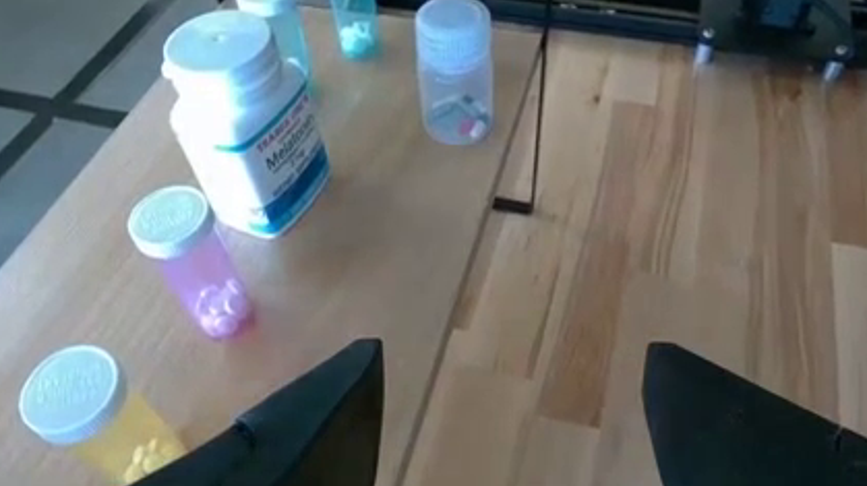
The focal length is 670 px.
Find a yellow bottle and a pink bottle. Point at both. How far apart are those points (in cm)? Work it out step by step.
Yellow bottle: pixel (81, 408), depth ≈ 17.8 cm
Pink bottle: pixel (174, 228), depth ≈ 21.6 cm
Gap in the image plane ≈ 5.1 cm
Depth gap = 21.6 - 17.8 = 3.8 cm
Total distance = √(gap in the image plane² + depth gap²) = √(5.1² + 3.8²) = 6.4 cm
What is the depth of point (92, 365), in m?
0.18
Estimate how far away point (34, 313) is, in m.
0.27
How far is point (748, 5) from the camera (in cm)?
56.5
